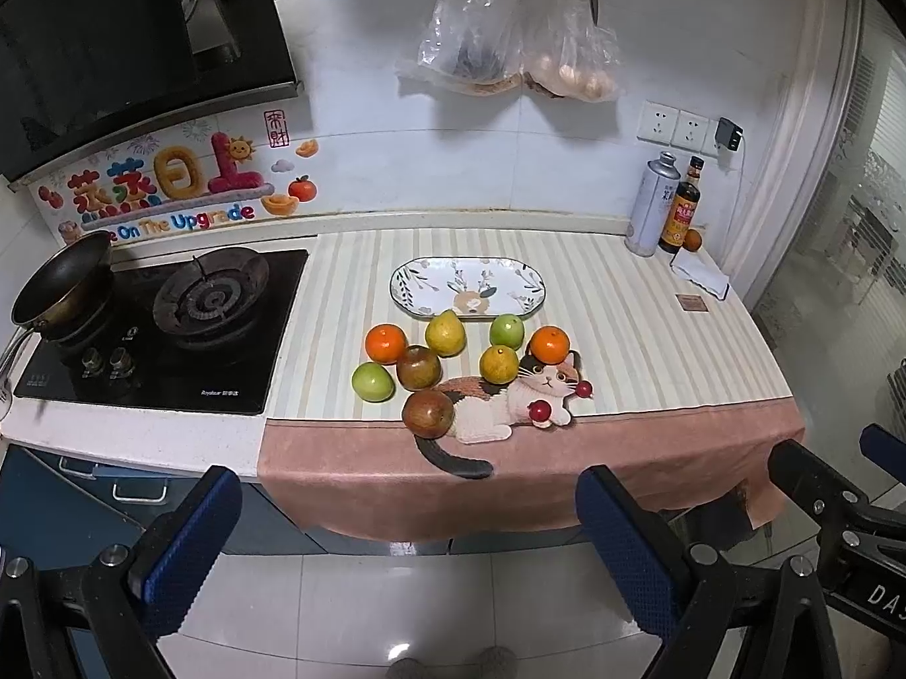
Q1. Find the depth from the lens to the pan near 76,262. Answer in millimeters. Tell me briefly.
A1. 742 mm.

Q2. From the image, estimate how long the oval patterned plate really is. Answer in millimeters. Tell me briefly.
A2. close to 281 mm

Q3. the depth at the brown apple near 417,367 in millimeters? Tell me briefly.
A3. The brown apple near 417,367 sits about 569 mm away.

